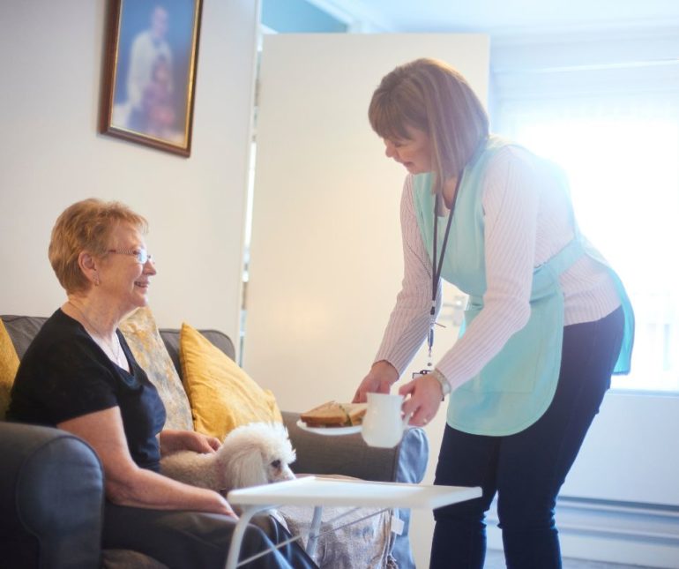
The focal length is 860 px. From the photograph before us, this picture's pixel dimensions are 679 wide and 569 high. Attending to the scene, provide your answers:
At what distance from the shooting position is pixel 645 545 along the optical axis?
3861 millimetres

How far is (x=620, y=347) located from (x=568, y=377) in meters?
0.14

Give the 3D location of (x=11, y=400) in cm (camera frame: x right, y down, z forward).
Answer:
(-65, 23, 170)

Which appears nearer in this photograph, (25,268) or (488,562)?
(25,268)

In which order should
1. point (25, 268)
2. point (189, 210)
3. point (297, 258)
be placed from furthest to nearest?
point (297, 258)
point (189, 210)
point (25, 268)

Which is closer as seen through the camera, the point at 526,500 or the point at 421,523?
the point at 526,500

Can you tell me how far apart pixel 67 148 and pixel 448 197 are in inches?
55.2

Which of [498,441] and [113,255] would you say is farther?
[113,255]

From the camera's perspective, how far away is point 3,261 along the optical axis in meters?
2.32

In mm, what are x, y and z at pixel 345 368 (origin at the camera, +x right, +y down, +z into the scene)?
(24, 354, 3637)

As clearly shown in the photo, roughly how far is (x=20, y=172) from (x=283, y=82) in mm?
1556

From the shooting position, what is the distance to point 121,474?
160 cm

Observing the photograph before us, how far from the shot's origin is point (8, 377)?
1772mm

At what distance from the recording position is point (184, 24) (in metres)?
2.99

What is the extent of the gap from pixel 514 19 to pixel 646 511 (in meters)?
2.42

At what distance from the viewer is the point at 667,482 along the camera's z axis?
12.8ft

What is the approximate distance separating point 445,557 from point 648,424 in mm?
2695

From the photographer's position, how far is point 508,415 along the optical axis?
4.85 ft

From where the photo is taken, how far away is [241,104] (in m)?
3.40

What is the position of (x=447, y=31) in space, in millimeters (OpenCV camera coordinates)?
(549, -1287, 4375)

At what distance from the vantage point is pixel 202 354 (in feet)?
8.51

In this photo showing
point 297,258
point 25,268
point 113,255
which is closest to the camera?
point 113,255

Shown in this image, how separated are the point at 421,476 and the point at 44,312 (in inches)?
47.8
